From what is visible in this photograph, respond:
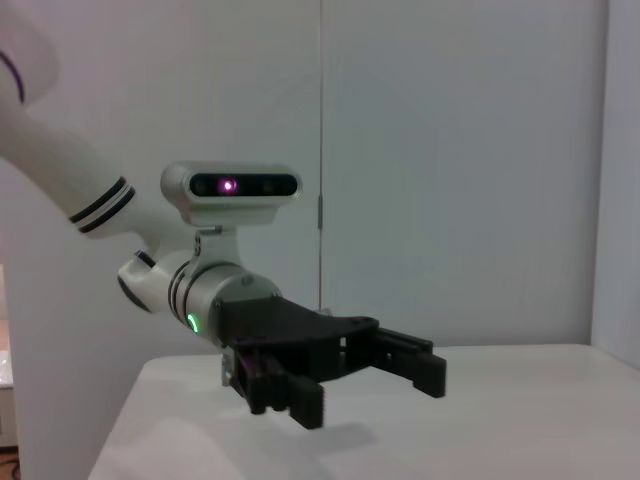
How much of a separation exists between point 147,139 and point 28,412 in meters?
0.372

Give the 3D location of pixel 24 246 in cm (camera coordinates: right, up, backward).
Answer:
(-35.8, -0.6, -72.4)

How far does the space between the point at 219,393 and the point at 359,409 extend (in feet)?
0.491

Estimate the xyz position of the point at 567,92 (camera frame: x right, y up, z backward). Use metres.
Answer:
(0.307, 0.190, -0.780)

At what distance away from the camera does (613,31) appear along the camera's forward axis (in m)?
0.749

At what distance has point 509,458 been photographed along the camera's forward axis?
51.4 centimetres

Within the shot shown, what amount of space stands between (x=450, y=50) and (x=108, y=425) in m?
0.637

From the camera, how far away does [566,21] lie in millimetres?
763

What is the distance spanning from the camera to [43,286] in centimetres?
73.5

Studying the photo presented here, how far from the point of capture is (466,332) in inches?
32.36

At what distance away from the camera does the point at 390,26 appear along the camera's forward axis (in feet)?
2.408

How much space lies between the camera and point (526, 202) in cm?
80.1

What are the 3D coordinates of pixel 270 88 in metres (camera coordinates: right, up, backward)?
(-0.068, 0.184, -0.728)

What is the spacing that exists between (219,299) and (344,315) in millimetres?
412

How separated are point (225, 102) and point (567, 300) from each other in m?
0.524

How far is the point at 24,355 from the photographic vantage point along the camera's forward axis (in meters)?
0.748

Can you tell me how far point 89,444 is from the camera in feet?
2.554

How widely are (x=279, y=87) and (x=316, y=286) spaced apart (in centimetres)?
25.3
